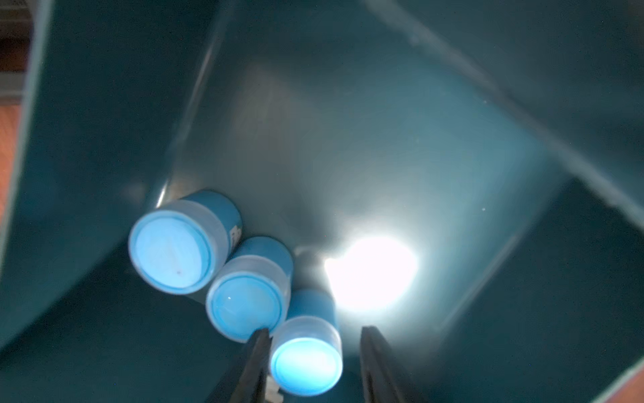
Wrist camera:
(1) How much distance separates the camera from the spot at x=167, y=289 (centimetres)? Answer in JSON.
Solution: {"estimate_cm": 9.3}
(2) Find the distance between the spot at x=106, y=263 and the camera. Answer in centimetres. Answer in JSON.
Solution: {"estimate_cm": 10.4}
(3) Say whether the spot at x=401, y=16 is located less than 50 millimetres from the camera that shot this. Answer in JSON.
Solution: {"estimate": false}
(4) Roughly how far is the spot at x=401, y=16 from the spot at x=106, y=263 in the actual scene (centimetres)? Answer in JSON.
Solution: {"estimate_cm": 17.3}
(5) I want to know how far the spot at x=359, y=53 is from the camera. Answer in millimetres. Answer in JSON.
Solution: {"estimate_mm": 107}
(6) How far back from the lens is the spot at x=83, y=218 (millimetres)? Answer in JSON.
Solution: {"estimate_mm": 81}
